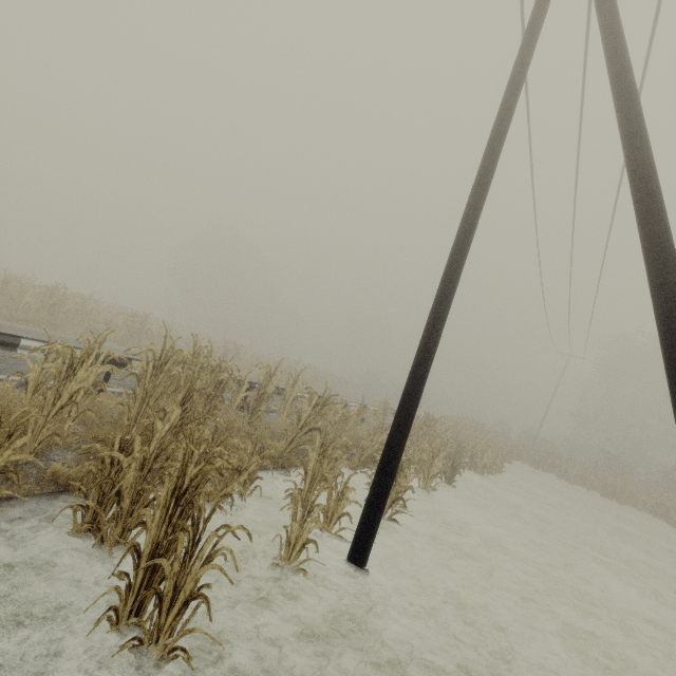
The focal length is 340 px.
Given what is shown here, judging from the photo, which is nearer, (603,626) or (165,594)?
(165,594)

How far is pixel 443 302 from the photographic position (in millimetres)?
4879

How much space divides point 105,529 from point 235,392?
4282 millimetres

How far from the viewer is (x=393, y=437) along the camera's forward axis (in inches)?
187

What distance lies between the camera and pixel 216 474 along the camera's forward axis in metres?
4.32

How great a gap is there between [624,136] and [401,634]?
6.62 metres

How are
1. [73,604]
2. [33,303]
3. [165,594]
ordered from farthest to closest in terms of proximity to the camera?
1. [33,303]
2. [73,604]
3. [165,594]

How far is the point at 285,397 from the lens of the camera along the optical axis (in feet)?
33.0

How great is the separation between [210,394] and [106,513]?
329cm

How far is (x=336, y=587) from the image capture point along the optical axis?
4691 millimetres

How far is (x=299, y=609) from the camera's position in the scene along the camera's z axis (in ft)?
13.2

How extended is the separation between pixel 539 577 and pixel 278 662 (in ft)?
23.6

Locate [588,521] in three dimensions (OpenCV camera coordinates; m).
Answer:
(11.76, 8.59, 15.85)

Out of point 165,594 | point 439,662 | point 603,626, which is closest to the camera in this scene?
point 165,594

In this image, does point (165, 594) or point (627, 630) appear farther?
point (627, 630)

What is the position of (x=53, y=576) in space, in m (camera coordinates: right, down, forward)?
(-2.79, 2.33, 3.31)

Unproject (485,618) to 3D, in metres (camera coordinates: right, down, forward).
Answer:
(2.29, 4.36, 5.25)

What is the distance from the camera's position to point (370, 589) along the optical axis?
16.2 ft

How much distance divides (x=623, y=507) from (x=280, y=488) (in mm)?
25254

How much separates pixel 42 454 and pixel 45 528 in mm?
1097

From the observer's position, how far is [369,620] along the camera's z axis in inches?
168
